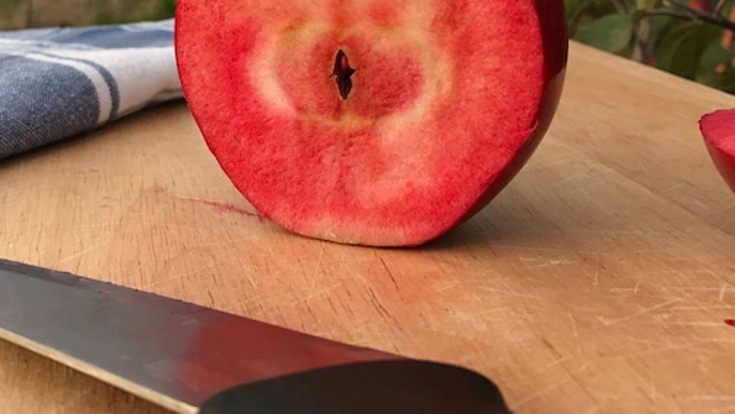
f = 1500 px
Q: What's the distance from my viewpoint to the apple at pixel x=368, y=56?
A: 30.1 cm
